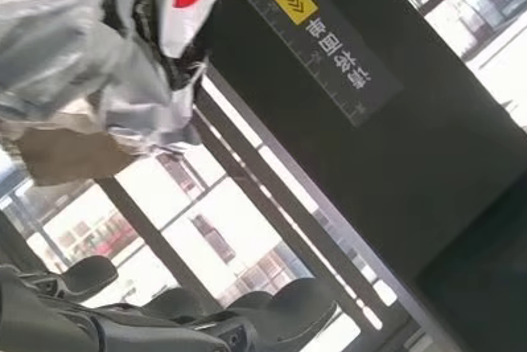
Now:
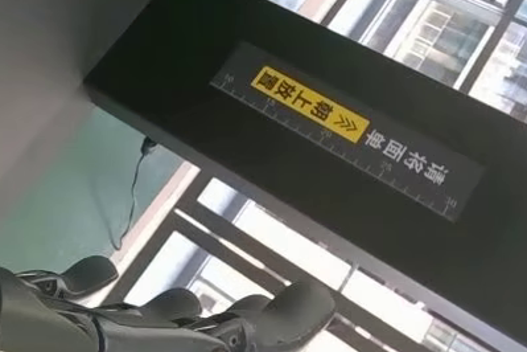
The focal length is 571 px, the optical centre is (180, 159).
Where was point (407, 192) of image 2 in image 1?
[325, 87]
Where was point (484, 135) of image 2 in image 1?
[415, 55]
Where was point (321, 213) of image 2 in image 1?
[241, 83]
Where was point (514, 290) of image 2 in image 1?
[381, 200]
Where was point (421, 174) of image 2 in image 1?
[346, 74]
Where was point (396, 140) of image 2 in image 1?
[335, 35]
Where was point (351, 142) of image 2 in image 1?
[294, 23]
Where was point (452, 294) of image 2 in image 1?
[328, 188]
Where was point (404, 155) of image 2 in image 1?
[337, 51]
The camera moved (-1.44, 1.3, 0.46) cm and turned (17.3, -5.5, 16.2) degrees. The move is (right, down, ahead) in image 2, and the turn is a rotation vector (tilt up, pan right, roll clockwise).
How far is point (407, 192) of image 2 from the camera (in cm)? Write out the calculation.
Match in image 1: (325, 87)
Lens distortion: small
Without the rotation = (325, 87) rotated by (-17.3, 5.5, -16.2) degrees = (382, 212)
Disparity in x = 382 - 407 = -25 px
Pixels from centre = 382 - 180 = 202 px
Depth = (focal length × move right - pixels from centre × move ahead) / disparity = (571 × (-1.44) - 202 × 0.46) / (-25) = (-822.24 - 92.92) / (-25) = -915.16 / (-25) = 36.6 cm
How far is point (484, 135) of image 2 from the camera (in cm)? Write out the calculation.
Match in image 1: (415, 55)
Lens distortion: small
Without the rotation = (415, 55) rotated by (-17.3, 5.5, -16.2) degrees = (459, 156)
Disparity in x = 459 - 484 = -25 px
Pixels from centre = 459 - 180 = 279 px
Depth = (focal length × move right - pixels from centre × move ahead) / disparity = (571 × (-1.44) - 279 × 0.46) / (-25) = (-822.24 - 128.34) / (-25) = -950.58 / (-25) = 38.0 cm
